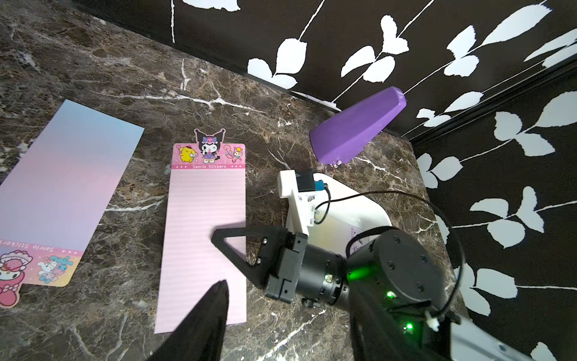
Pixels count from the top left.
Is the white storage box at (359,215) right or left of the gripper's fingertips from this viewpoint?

right

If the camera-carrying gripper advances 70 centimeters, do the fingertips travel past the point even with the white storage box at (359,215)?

Yes.

